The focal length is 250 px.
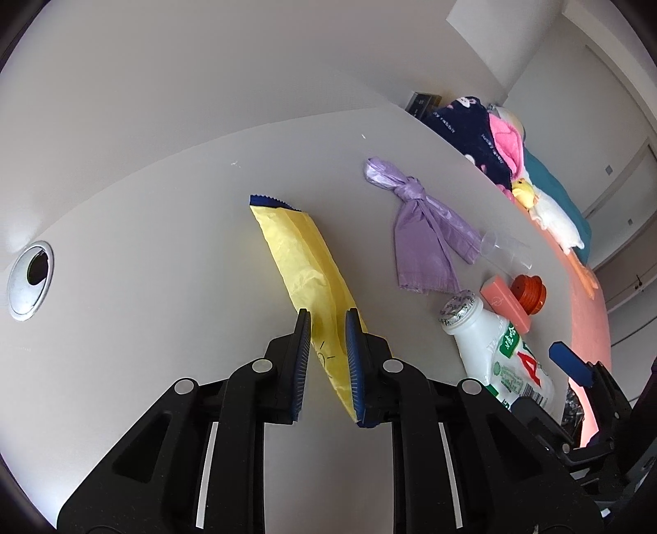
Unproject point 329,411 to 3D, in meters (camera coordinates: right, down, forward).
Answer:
(0.000, 0.082, 0.122)

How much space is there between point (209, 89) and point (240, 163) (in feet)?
0.25

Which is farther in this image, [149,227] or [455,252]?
[455,252]

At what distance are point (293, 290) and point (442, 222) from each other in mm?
173

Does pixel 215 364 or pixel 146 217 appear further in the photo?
pixel 146 217

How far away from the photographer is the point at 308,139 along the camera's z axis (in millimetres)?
248

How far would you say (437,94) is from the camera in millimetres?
505

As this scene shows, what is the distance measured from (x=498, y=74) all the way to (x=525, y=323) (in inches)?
55.77

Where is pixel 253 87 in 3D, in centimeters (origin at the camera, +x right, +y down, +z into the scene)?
(-7.1, -16.3, 18.9)

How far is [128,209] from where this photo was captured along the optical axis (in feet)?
0.46

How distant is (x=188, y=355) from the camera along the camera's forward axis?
113 mm

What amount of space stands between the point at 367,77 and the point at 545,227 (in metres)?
1.55

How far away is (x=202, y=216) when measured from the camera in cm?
15.9

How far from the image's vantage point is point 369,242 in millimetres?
196

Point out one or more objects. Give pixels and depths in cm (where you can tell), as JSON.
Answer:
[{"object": "metal cable grommet", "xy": [31, 278]}, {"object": "yellow snack wrapper", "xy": [304, 254], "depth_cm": 13.2}, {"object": "grey table", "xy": [144, 254], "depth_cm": 13.1}]

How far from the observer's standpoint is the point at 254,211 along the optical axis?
0.15m

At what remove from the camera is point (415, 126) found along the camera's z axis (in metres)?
0.39

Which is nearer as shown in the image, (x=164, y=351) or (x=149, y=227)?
(x=164, y=351)
